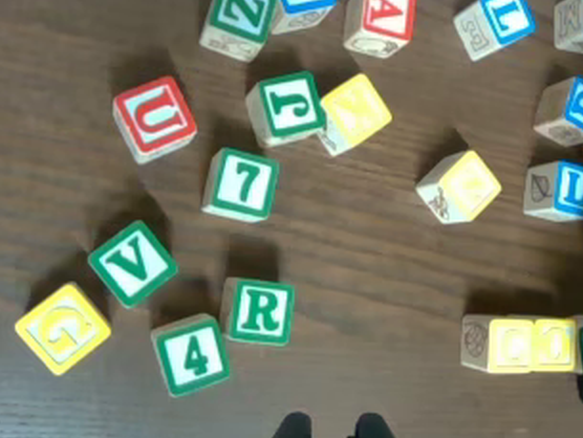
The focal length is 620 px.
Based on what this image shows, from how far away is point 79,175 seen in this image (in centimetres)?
31.6

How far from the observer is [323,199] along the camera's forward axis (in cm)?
35.1

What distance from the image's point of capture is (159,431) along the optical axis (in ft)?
1.04

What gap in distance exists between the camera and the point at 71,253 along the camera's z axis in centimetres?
31.2

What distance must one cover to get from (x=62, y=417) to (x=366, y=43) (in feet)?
0.82

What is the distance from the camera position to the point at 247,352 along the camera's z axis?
33.3 centimetres

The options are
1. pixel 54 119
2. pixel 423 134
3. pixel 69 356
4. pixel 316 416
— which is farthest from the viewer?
pixel 423 134

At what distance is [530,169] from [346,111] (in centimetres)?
13.9

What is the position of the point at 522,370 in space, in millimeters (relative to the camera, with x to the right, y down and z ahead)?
(132, 86, 346)

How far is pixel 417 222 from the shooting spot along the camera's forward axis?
36.7 cm

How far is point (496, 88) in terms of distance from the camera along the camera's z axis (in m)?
0.39

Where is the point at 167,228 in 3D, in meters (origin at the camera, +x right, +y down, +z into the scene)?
(-0.064, 0.005, 0.326)

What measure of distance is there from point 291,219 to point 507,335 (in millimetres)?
138

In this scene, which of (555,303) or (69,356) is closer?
(69,356)

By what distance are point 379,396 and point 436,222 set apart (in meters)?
0.11

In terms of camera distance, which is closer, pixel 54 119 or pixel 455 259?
pixel 54 119

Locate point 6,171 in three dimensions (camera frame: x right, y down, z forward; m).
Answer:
(-0.137, -0.023, 0.307)

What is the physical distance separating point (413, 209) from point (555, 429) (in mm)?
170

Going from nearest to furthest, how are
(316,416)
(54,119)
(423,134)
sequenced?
(54,119), (316,416), (423,134)

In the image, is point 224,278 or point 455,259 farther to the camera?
point 455,259

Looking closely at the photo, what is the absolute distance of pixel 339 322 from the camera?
0.35 meters

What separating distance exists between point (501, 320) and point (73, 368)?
0.23m

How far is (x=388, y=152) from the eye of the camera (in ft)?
1.20
